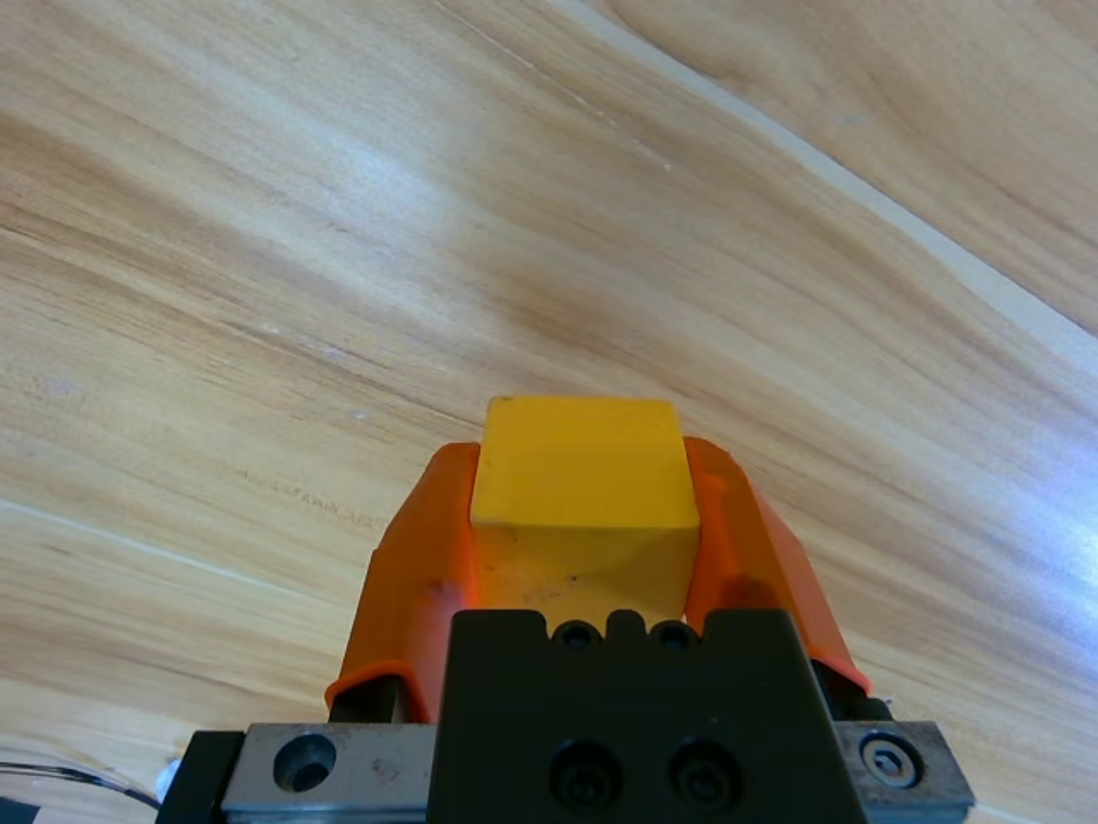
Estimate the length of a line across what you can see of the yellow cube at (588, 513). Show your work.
True span: about 4.1 cm
Endpoints: (470, 513), (697, 513)
Span in pixels = 697 - 470 = 227 px
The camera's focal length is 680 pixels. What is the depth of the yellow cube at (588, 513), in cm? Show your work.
Depth = focal length * true span / span in pixels = 680 * 4.1 / 227 = 12.3 cm
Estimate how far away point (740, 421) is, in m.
0.231
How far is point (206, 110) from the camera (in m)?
0.170
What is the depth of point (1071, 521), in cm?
26.8
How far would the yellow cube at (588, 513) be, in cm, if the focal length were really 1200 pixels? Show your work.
Depth = focal length * true span / span in pixels = 1200 * 4.1 / 227 = 21.7 cm
